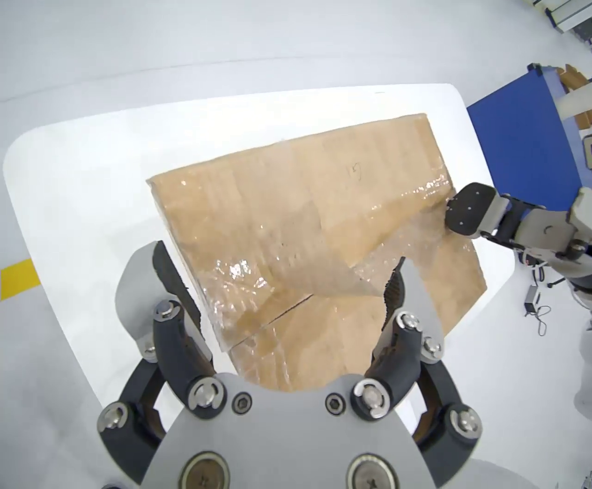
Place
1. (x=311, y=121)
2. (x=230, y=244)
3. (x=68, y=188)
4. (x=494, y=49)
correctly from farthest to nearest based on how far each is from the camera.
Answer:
(x=494, y=49) > (x=311, y=121) > (x=68, y=188) > (x=230, y=244)

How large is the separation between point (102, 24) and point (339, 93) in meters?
1.192

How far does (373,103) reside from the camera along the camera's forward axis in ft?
1.503

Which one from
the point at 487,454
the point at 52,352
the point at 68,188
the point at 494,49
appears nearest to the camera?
the point at 68,188

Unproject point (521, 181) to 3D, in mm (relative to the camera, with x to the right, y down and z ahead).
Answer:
(887, -258, 774)

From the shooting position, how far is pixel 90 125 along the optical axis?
0.834 feet

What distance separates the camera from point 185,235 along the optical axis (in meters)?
0.139

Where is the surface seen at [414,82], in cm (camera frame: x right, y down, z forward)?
(100.2, -131.9, 166.1)

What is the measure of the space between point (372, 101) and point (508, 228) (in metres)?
0.383

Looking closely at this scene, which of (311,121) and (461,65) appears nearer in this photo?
(311,121)

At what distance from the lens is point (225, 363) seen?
28.6cm

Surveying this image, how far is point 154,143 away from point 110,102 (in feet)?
2.937

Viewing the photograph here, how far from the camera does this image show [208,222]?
0.476 feet

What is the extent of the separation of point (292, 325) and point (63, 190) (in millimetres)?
298

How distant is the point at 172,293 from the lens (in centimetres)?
8.6

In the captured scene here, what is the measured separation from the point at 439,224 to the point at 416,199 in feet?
0.145

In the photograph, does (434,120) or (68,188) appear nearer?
(68,188)

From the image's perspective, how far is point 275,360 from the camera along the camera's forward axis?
0.156 m

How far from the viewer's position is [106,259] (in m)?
0.249

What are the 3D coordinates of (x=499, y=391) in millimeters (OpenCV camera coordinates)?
(1837, 1230, 1743)

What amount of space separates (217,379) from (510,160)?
119.1 centimetres

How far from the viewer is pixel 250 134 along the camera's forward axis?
0.339m

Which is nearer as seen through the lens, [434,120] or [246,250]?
[246,250]
